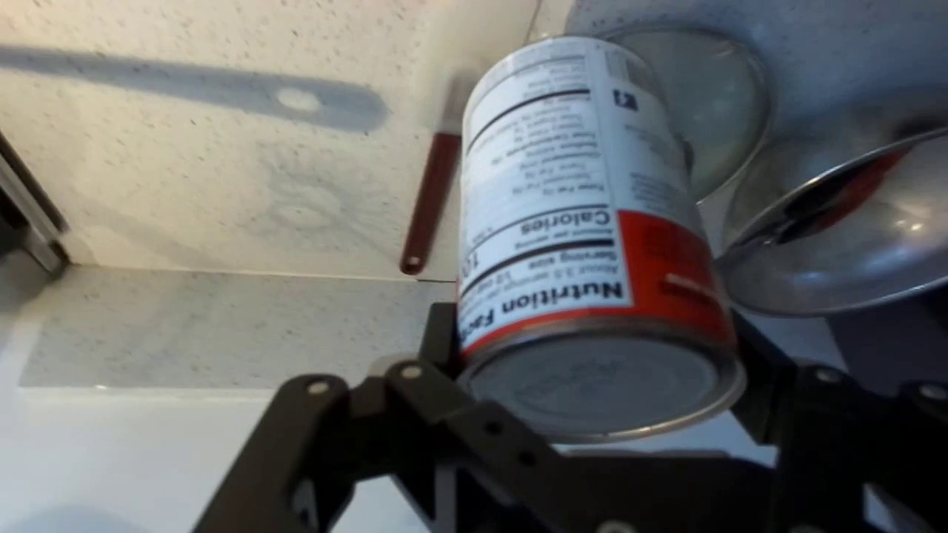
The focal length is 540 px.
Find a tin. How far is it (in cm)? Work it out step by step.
Location: (548, 178)
Edges: (458, 264), (699, 216)
Apparent span = sqrt((699 - 458)^2 + (264 - 216)^2) = 246 px
Actual span: about 6.6 cm
Depth = focal length * actual span / apparent span = 540 * 6.6 / 246 = 14.5 cm
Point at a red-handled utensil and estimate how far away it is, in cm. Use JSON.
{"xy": [433, 200], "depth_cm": 38.3}
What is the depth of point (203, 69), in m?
0.286
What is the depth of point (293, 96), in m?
0.305
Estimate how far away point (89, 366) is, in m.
0.394
